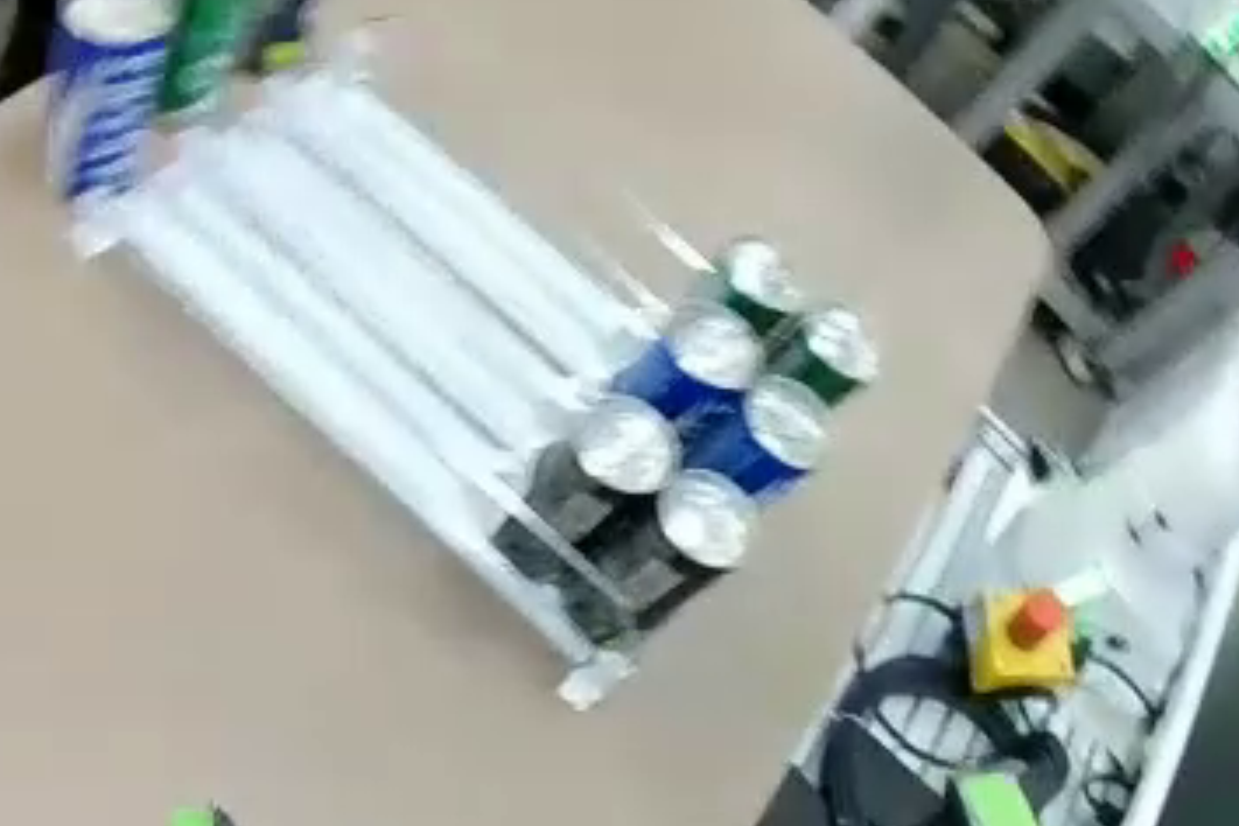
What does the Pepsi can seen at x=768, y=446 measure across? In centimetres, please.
About 4.4 centimetres.

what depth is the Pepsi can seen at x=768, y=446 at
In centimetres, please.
About 60.8 centimetres.

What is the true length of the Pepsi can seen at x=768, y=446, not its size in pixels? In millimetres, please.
About 61 millimetres.

